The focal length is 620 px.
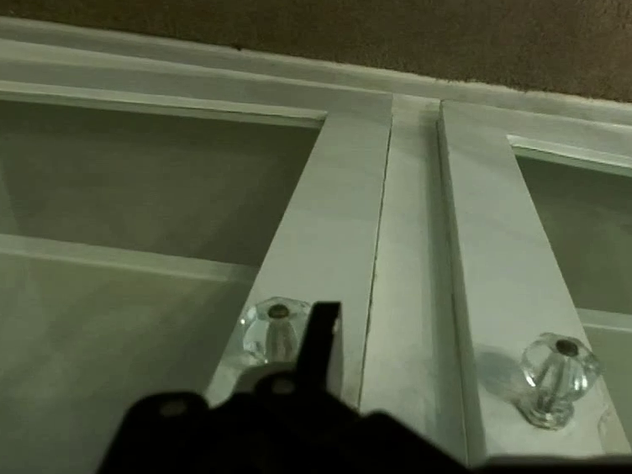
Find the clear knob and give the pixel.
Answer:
[264, 335]

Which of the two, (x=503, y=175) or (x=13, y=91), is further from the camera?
(x=13, y=91)

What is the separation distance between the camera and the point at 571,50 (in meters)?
0.665

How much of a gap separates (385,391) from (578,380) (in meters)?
0.083

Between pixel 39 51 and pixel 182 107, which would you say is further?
pixel 39 51

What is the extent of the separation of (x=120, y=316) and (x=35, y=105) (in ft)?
1.143

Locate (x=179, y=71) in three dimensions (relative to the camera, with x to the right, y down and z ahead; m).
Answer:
(-0.140, -0.174, 0.670)

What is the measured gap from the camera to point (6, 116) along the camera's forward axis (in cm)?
64.5

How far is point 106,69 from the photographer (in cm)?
66.4

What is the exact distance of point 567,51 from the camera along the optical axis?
66.7 cm

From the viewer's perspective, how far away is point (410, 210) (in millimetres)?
434

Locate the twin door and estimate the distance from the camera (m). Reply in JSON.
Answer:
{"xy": [328, 216], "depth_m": 0.385}

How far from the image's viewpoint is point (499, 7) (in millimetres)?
657

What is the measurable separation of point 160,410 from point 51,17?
744mm

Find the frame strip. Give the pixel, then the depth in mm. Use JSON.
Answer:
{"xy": [404, 266], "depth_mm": 363}

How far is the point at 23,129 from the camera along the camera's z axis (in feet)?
2.091

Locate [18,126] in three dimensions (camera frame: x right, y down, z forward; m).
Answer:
(-0.284, -0.107, 0.639)

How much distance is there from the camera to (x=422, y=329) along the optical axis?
0.310 m

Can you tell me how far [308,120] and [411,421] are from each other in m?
0.375

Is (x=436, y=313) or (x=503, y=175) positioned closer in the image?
(x=436, y=313)
